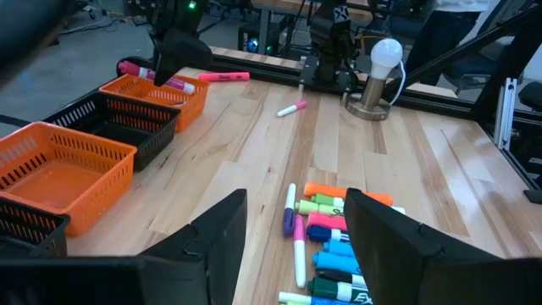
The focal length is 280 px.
If the image were wrongly displayed as its mirror image, which way would one look from the pink marker near x=187, y=85 to find the green-labelled marker near x=328, y=289, right or left?
left
The gripper is over the green-labelled marker near x=328, y=289 and must go to the pink marker near x=187, y=85. Which way across the image should it move, left or right?
left
